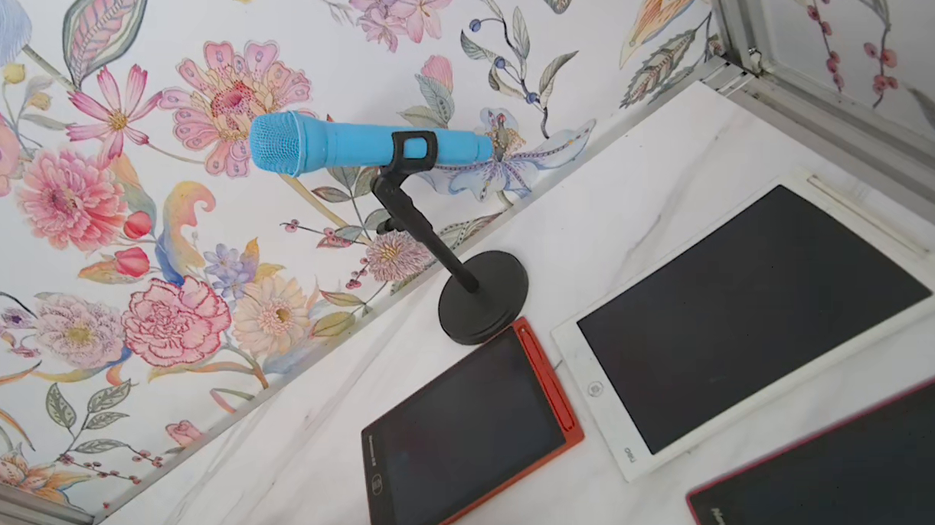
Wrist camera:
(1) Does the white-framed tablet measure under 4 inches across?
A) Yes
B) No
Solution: B) No
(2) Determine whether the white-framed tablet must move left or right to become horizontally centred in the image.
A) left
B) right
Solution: A) left
